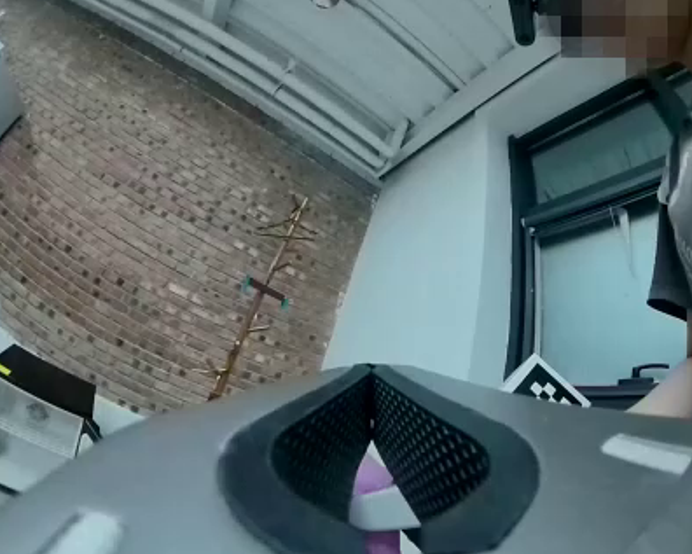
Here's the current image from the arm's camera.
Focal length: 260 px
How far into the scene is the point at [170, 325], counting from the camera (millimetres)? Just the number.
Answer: 1349
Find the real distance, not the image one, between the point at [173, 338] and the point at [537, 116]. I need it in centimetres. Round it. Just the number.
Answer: 246
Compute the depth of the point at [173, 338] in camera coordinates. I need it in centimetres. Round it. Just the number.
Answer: 135
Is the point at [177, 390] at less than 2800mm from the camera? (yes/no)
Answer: yes
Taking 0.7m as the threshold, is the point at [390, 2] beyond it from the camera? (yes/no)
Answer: yes
